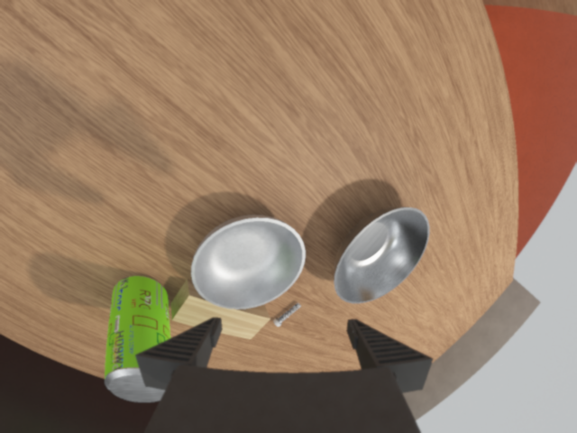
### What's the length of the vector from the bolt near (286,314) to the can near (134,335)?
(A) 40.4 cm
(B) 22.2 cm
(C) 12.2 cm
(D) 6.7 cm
B

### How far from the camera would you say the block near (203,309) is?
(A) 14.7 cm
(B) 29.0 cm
B

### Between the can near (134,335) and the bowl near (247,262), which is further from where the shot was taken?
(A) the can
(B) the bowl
B

